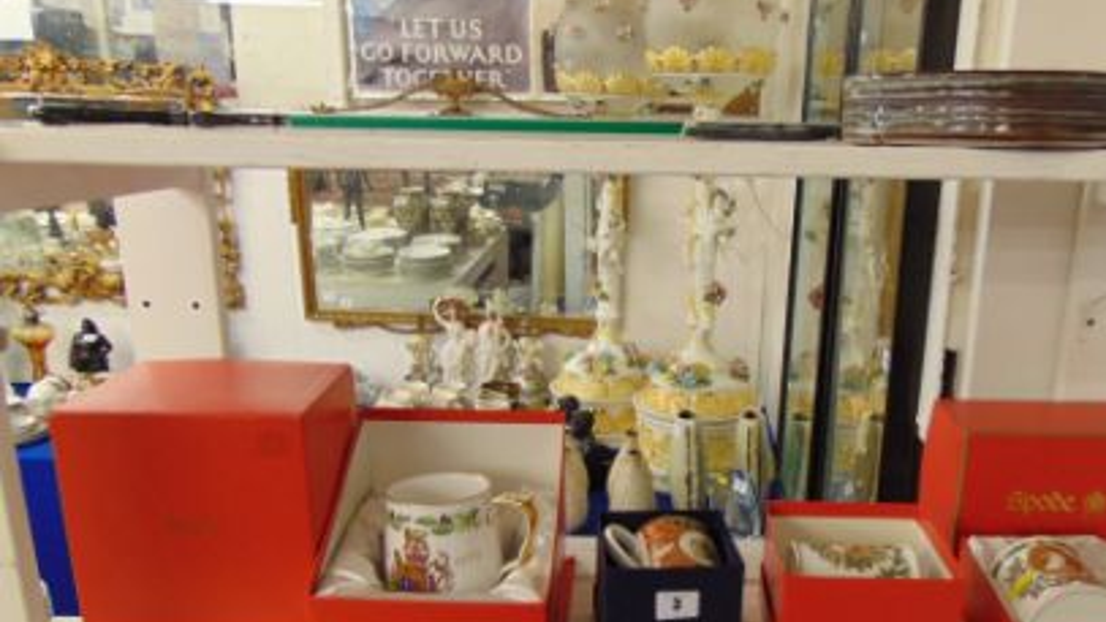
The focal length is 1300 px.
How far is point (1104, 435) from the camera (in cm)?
96.0
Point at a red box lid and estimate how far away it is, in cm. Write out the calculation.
Location: (202, 492)
Edges: (80, 601), (343, 365)
Span in the image = √((343 - 80)² + (601 - 365)²) = 353 px
True span ≈ 25.0 cm
Distance from the camera = focal length · true span / span in the image = 1300 · 25.0 / 353 = 92.1 cm
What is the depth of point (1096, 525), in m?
0.98
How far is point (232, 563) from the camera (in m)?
0.93
